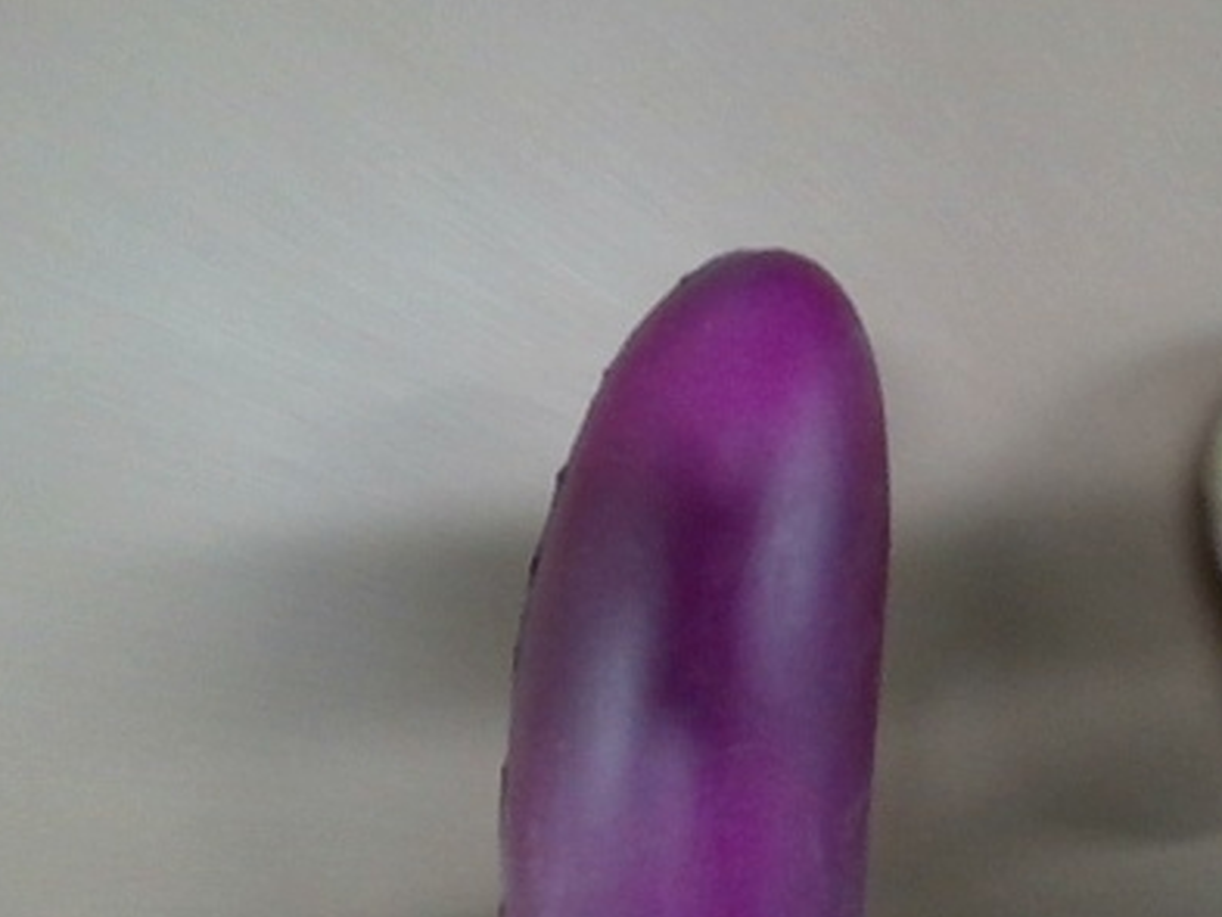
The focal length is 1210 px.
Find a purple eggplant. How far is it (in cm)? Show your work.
Pixel: (694, 669)
Opposite edges: (504, 772), (867, 795)
Size in pixels = √((867 − 504)² + (795 − 772)²) = 364 px
True size ≈ 3.8 cm
Depth = focal length × true size ÷ size in pixels = 1210 × 3.8 ÷ 364 = 12.6 cm
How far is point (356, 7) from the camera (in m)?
0.170
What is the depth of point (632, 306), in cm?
17.9
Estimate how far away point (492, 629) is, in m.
0.182
